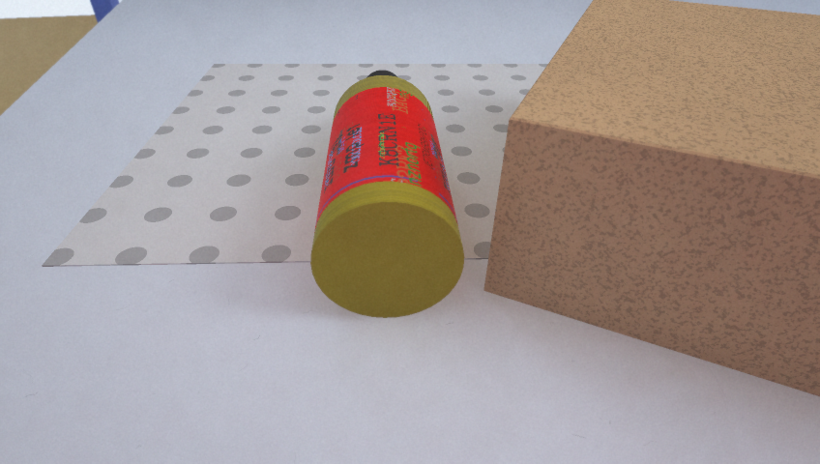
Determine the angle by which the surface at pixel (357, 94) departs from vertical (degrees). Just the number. 62
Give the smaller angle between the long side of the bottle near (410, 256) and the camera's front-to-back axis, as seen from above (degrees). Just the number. 4
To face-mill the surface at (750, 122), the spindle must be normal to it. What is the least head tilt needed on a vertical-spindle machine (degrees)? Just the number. 0
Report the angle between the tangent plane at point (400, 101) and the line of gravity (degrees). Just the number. 73
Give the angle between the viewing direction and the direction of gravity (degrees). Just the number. 53
